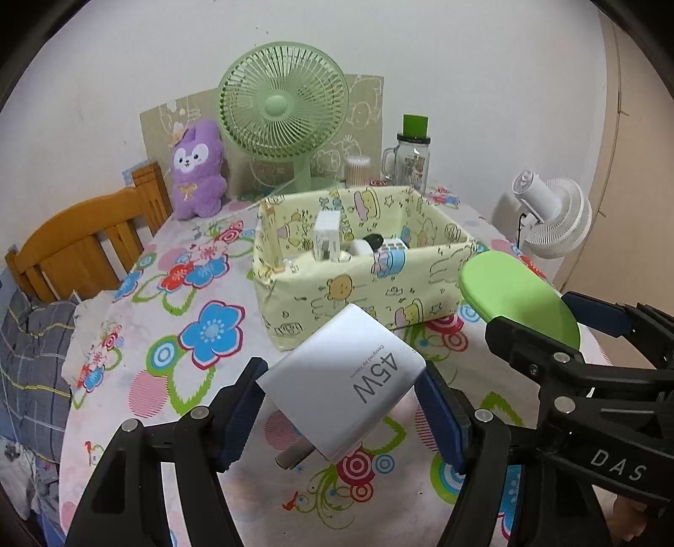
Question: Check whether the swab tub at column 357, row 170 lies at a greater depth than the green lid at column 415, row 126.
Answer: Yes

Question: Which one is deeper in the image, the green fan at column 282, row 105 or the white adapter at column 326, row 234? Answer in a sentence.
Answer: Of the white adapter at column 326, row 234 and the green fan at column 282, row 105, the one farther from the camera is the green fan.

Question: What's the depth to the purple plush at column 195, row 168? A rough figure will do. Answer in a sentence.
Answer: The purple plush at column 195, row 168 lies at roughly 0.43 m from the camera.

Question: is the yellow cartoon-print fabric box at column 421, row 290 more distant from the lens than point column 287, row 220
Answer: No

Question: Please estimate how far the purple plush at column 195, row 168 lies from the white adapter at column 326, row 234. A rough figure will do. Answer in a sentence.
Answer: The 3D distance between the purple plush at column 195, row 168 and the white adapter at column 326, row 234 comes to 0.40 m.

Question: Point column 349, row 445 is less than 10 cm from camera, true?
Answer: Yes

